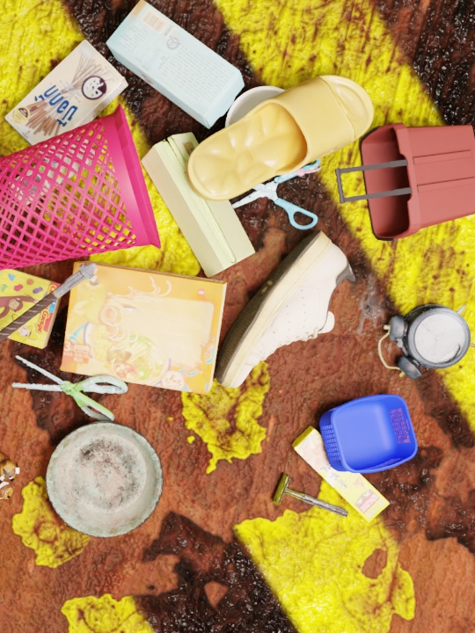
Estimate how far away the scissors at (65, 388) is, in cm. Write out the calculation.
Edge pixels: (17, 359), (125, 383)
True span parallel to the image plane ≈ 14.6 cm
Span in pixels = √((125 − 17)² + (383 − 359)²) = 111 px
Focal length ≈ 810 px
Distance = focal length × true span / span in pixels = 810 × 14.6 / 111 = 106.5 cm
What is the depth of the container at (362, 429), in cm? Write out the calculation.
Edge pixels: (324, 446), (412, 424)
True span parallel to the image plane ≈ 12.1 cm
Span in pixels = √((412 − 324)² + (446 − 424)²) = 91 px
Distance = focal length × true span / span in pixels = 810 × 12.1 / 91 = 107.7 cm
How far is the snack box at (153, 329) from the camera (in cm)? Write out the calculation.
Edge pixels: (66, 316), (219, 338)
True span parallel to the image plane ≈ 20.2 cm
Span in pixels = √((219 − 66)² + (338 − 316)²) = 155 px
Distance = focal length × true span / span in pixels = 810 × 20.2 / 155 = 105.6 cm
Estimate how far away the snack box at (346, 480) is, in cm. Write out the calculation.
Edge pixels: (300, 434), (379, 513)
True span parallel to the image plane ≈ 15.3 cm
Span in pixels = √((379 − 300)² + (513 − 434)²) = 112 px
Distance = focal length × true span / span in pixels = 810 × 15.3 / 112 = 110.7 cm
